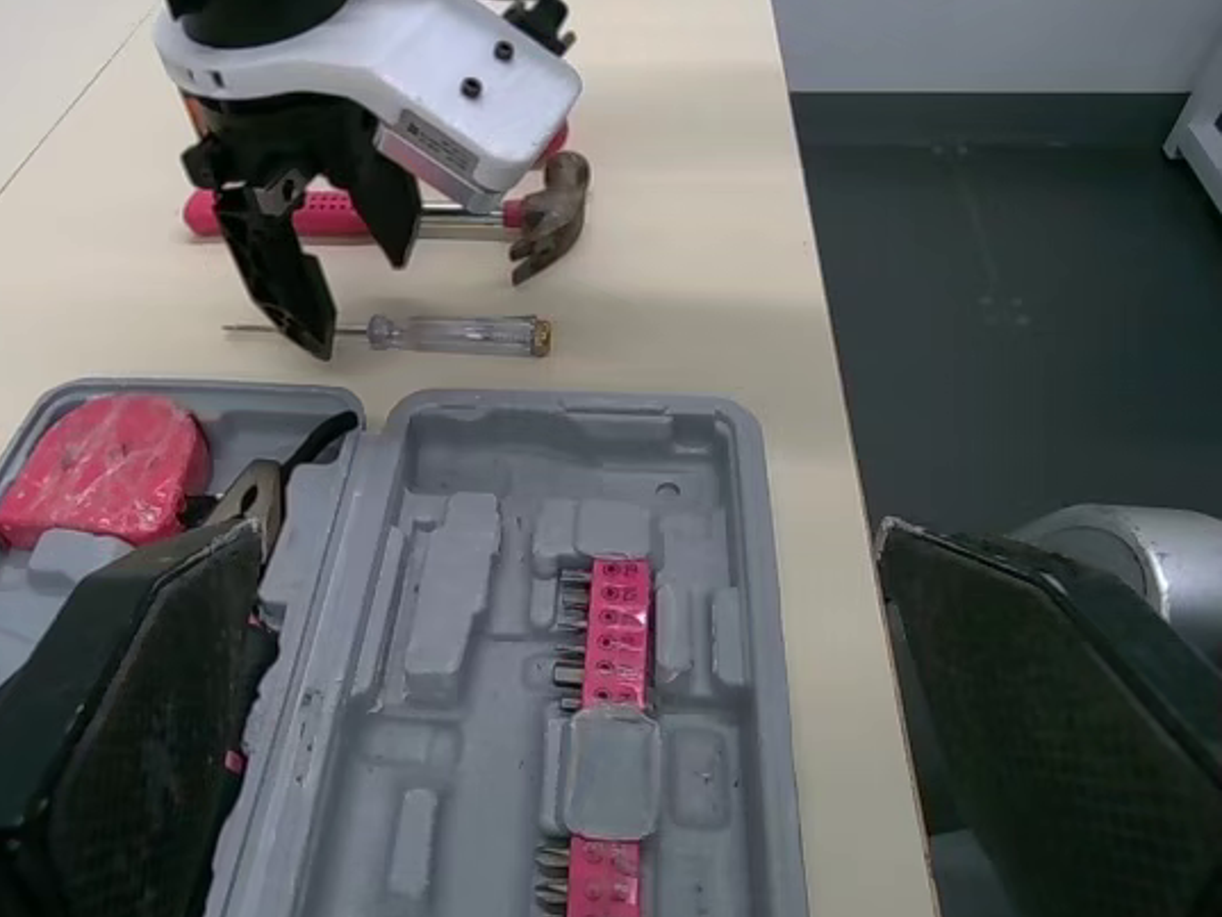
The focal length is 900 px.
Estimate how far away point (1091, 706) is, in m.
0.068
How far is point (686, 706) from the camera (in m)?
0.231
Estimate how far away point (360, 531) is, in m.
0.263
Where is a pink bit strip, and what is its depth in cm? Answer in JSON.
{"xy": [617, 638], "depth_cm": 23.5}
